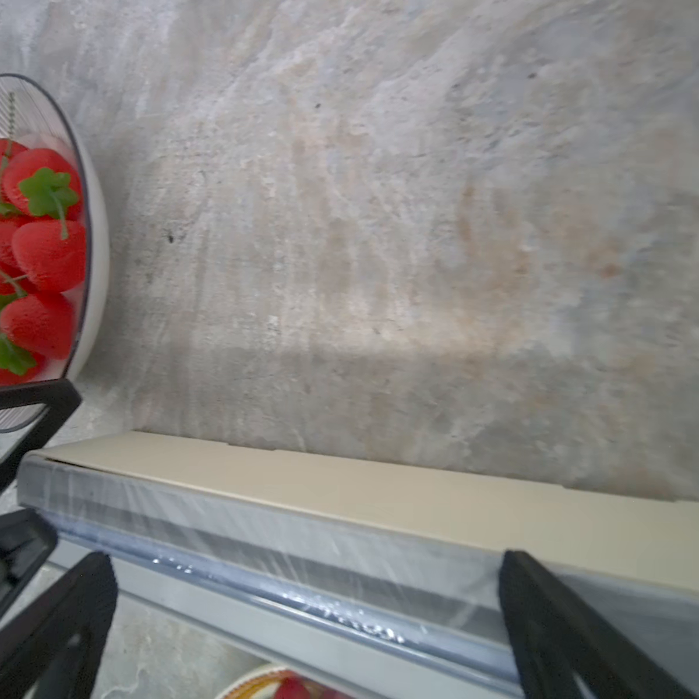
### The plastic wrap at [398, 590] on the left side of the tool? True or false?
False

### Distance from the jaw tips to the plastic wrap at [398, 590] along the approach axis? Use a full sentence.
In the pointing direction, the distance still to close between the jaws and the plastic wrap at [398, 590] is 7 mm.

